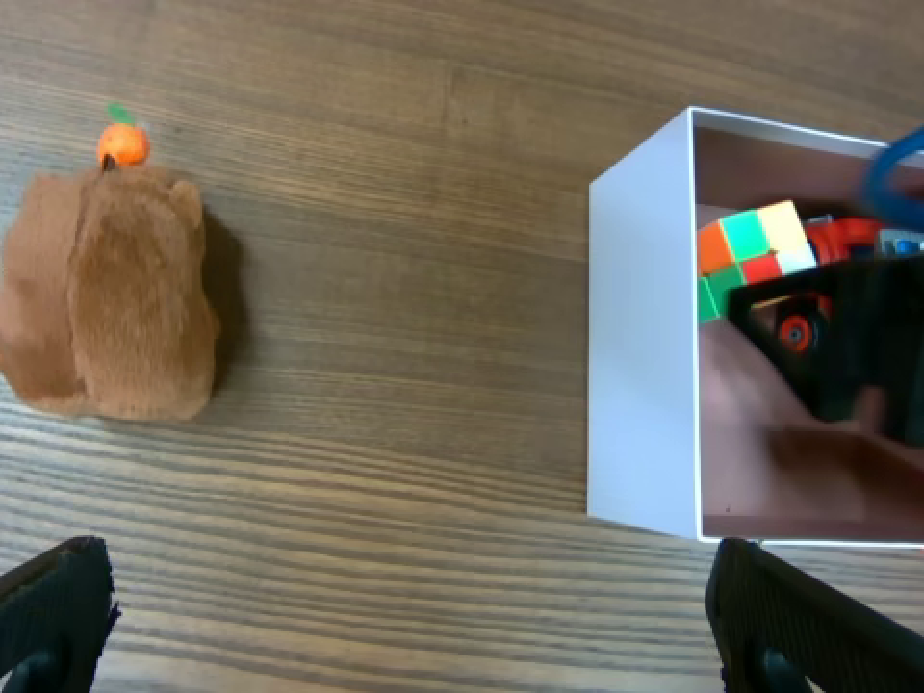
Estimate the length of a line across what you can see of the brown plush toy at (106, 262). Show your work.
Actual size ≈ 10.6 cm
Edge pixels: (106, 158), (106, 416)
Size in pixels = 416 - 158 = 258 px
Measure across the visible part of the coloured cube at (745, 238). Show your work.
Actual size ≈ 2.3 cm
Edge pixels: (738, 214), (752, 257)
Size in pixels = sqrt((752 - 738)^2 + (257 - 214)^2) = 45 px
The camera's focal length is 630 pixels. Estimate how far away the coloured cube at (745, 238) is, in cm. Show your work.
Depth = focal length * actual size / size in pixels = 630 * 2.3 / 45 = 32.2 cm
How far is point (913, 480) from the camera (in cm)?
34.2
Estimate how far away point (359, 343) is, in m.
0.324
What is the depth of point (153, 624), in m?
0.284
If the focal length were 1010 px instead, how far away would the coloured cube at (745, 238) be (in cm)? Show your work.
Depth = focal length * actual size / size in pixels = 1010 * 2.3 / 45 = 51.6 cm
